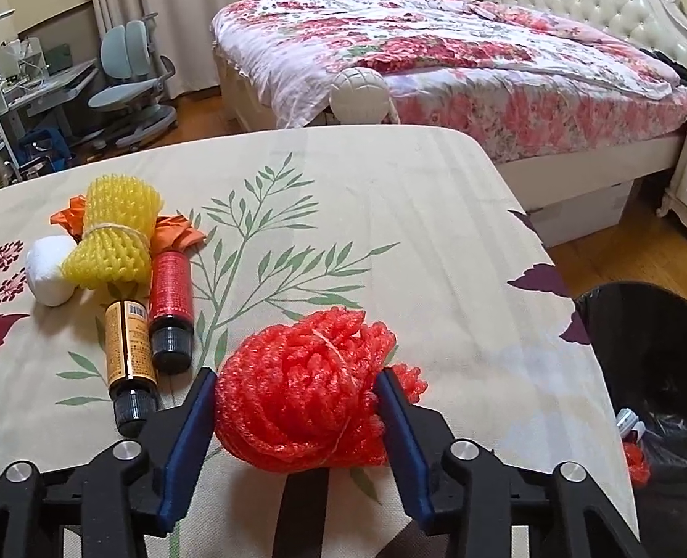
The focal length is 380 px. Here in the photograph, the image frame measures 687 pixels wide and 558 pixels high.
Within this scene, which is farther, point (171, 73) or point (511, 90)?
point (171, 73)

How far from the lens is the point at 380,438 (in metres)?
0.114

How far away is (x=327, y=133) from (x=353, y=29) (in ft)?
1.970

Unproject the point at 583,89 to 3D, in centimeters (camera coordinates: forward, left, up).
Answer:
(72.5, -61.3, 46.6)

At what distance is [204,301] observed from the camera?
0.200 m

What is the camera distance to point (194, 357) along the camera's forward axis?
174 mm

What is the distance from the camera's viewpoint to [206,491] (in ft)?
0.420

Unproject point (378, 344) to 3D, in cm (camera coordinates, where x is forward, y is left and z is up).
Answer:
(13.0, -1.2, -2.2)

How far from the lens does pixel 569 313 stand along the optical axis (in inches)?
7.70

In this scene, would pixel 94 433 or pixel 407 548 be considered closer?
pixel 407 548

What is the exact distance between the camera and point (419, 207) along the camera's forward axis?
0.856 feet

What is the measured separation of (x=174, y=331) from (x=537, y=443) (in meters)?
0.175

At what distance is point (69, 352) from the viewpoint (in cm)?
17.4

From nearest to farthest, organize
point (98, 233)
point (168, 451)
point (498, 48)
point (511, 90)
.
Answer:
point (168, 451)
point (98, 233)
point (511, 90)
point (498, 48)

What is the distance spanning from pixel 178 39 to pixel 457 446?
115.07 inches

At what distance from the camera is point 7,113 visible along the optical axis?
124.3 centimetres

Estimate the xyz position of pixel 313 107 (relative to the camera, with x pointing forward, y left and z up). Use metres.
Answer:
(0.586, 0.044, 0.284)

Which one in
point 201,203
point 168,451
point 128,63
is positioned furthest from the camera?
point 128,63

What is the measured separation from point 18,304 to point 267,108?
67.5cm

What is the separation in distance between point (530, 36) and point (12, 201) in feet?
4.677

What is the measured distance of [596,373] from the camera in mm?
168

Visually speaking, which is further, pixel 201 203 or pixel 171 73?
pixel 171 73

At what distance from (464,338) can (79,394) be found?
19.8 centimetres
